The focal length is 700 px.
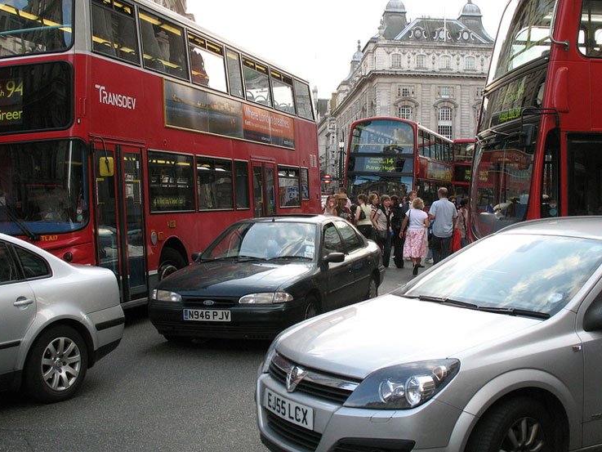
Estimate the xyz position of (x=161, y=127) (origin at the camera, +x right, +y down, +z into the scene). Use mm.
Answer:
(-2073, -1455, 10430)

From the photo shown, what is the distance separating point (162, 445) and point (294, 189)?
36.8 ft

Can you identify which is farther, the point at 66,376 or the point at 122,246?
the point at 122,246

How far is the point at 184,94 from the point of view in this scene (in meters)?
11.0

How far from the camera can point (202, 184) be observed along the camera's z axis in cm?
1151

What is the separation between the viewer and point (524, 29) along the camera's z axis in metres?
9.81

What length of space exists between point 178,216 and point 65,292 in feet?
17.0

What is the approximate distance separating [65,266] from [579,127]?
20.9ft

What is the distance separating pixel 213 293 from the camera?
289 inches

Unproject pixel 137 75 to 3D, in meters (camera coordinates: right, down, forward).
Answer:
(-2.28, -2.10, 9.82)

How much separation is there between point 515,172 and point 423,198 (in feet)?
53.9

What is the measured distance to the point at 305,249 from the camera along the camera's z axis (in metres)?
8.43

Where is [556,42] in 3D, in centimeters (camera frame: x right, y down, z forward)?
(319, -229, 870)

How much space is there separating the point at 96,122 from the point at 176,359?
3.34 m

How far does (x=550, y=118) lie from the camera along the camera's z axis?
8.72 m

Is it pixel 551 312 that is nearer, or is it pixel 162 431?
pixel 551 312

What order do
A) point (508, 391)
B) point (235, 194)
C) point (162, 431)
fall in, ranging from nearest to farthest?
1. point (508, 391)
2. point (162, 431)
3. point (235, 194)

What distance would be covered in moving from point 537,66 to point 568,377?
642 centimetres

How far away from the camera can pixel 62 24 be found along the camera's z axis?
8583 mm

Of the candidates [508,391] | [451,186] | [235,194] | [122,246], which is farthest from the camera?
[451,186]

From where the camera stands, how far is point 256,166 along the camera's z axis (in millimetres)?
13428

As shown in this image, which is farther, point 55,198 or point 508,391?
point 55,198

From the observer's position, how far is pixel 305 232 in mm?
8703
